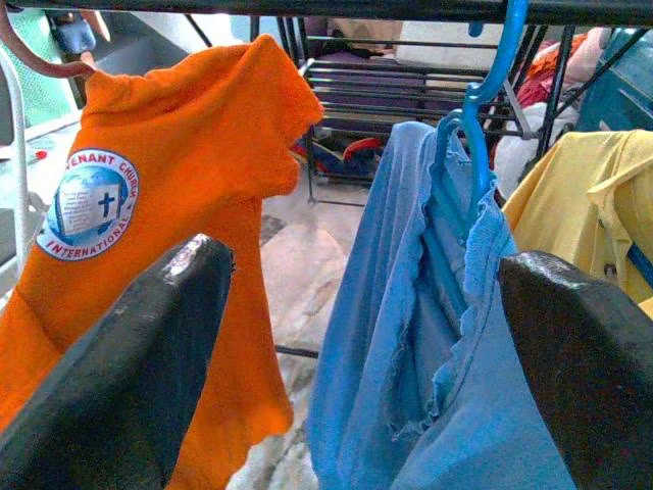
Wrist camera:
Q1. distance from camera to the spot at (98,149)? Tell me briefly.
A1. About 12.0 inches from the camera.

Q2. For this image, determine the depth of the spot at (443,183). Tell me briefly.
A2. 10.1 inches.

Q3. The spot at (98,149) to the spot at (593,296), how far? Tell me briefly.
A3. 12.9 inches

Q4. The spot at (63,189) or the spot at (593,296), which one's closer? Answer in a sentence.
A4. The closer one is the spot at (593,296).

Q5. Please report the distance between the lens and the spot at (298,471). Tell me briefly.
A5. 32.7 inches.

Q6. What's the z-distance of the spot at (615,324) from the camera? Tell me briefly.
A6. Maybe 2.6 inches.

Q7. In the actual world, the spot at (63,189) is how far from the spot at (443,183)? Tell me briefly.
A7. roughly 10.3 inches

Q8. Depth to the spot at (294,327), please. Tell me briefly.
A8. Somewhere near 42.8 inches.

